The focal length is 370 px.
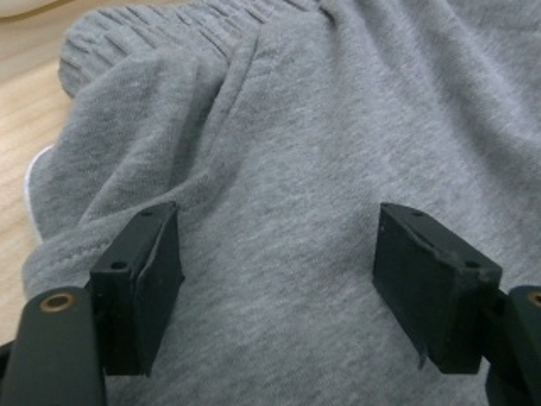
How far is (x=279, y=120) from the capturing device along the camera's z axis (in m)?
0.124

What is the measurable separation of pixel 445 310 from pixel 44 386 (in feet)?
0.221

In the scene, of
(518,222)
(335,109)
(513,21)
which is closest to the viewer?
(518,222)

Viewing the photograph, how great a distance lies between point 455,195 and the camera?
0.375ft

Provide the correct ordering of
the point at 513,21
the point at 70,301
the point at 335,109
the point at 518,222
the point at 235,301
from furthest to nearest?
the point at 513,21
the point at 335,109
the point at 518,222
the point at 235,301
the point at 70,301

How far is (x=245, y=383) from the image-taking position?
0.081 m

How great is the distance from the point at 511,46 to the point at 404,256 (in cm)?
13.3

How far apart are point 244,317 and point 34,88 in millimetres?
124

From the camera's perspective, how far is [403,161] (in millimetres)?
118

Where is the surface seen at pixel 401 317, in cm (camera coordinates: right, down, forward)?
(3.0, 2.6, 8.5)

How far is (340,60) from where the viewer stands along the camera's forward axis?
0.483ft

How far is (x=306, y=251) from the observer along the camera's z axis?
0.096m

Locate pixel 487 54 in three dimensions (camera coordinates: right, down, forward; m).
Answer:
(0.091, -0.062, 0.159)

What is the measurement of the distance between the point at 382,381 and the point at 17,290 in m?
0.099

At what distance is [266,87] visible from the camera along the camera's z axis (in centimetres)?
12.8

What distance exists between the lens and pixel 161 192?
101 mm

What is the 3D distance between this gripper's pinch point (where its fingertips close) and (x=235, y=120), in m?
0.037

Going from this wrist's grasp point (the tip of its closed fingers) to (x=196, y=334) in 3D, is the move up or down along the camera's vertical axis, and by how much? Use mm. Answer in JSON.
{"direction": "down", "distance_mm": 23}

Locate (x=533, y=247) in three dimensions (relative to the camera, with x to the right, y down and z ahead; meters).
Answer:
(0.072, 0.012, 0.105)

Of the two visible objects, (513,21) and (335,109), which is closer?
(335,109)

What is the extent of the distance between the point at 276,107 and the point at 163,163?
4.6cm

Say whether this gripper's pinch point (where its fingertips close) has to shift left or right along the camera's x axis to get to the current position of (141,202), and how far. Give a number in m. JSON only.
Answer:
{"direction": "left", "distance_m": 0.038}

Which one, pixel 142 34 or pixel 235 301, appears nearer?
pixel 235 301

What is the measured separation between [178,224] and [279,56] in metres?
0.077

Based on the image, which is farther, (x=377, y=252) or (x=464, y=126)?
(x=464, y=126)

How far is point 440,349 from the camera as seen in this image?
2.86 inches

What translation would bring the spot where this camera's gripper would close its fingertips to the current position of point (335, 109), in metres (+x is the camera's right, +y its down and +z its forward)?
(0.020, -0.041, 0.017)
